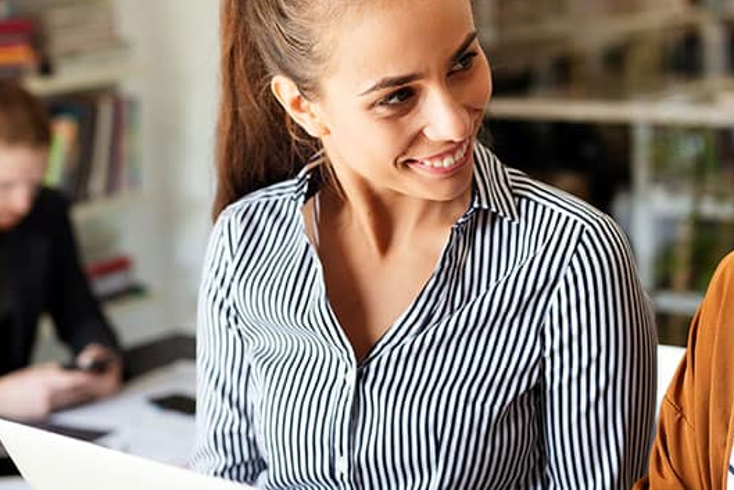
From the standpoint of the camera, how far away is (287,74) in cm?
150

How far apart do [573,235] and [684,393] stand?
0.20m

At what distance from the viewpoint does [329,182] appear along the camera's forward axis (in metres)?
1.64

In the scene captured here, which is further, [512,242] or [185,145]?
[185,145]

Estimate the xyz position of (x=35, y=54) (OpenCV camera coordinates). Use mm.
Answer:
(-988, -566, 4492)

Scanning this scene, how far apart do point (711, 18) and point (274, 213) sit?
3.49m

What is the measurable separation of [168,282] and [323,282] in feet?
11.8

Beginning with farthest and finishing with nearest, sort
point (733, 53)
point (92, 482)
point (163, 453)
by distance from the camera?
point (733, 53) → point (163, 453) → point (92, 482)

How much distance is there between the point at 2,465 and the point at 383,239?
43.8 inches

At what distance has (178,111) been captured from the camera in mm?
4901

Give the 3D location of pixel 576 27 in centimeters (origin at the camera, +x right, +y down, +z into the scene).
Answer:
(66, -69, 476)

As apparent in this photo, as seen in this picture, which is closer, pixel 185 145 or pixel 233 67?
pixel 233 67

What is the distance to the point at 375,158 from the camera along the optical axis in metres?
1.44

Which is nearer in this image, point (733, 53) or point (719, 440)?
point (719, 440)

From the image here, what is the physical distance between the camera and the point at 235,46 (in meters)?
1.61

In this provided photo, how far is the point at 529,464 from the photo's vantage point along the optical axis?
4.80 ft

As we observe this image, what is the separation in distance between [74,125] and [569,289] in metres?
3.26

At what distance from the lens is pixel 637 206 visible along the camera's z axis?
468 centimetres

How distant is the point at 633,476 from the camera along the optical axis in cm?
144

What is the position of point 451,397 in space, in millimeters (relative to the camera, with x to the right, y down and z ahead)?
(81, 146, 1429)

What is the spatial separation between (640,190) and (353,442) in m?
3.33

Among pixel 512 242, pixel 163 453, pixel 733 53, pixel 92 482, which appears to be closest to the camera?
pixel 92 482

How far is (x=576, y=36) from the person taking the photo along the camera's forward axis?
15.6 ft
